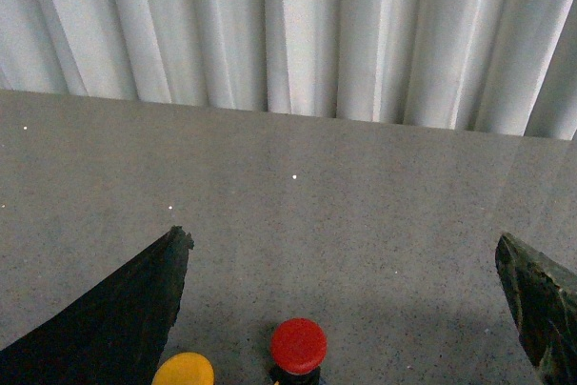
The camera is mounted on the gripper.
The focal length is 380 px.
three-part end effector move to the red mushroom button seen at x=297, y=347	left by 1.3 centimetres, down by 16.2 centimetres, forward by 7.8 centimetres
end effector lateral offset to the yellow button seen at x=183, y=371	left by 8.5 centimetres
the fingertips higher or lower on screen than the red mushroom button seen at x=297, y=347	higher
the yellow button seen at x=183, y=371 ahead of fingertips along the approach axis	6.3 centimetres
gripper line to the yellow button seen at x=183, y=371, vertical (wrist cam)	down by 16.4 centimetres
